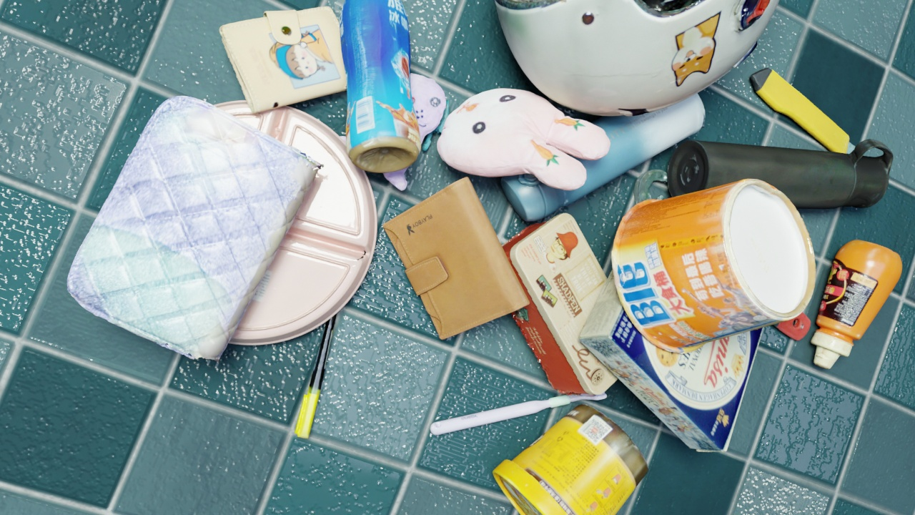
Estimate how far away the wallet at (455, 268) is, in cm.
62.5
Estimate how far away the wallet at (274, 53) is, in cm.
60.7
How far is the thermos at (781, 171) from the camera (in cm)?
70.4
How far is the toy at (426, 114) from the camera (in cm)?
63.5
